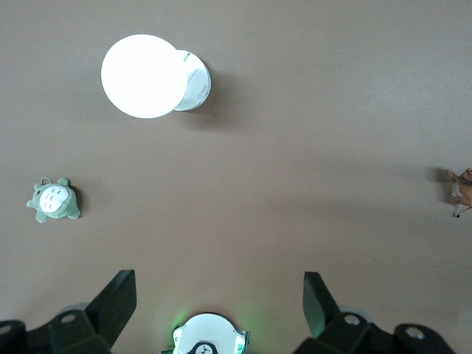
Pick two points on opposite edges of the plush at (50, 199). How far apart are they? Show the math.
Real span ~ 11.1 cm
Endpoints: (27, 202), (75, 196)
Span in pixels = sqrt((75 - 27)**2 + (202 - 196)**2) = 48 px
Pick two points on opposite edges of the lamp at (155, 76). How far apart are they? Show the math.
Real span ~ 11.0 cm
Endpoints: (155, 37), (155, 116)
Span in pixels = 116 - 37 = 79 px
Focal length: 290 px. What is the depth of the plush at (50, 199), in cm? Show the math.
Distance from the camera = focal length * real span / span in pixels = 290 * 11.1 / 48 = 67.1 cm
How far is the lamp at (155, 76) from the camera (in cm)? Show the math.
Distance from the camera = focal length * real span / span in pixels = 290 * 11.0 / 79 = 40.4 cm
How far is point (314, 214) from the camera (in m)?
0.66
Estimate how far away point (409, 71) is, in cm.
58.0
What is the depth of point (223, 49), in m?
0.59
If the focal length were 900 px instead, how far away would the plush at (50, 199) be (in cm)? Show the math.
Distance from the camera = focal length * real span / span in pixels = 900 * 11.1 / 48 = 208.1 cm
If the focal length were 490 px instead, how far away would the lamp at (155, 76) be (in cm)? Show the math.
Distance from the camera = focal length * real span / span in pixels = 490 * 11.0 / 79 = 68.2 cm
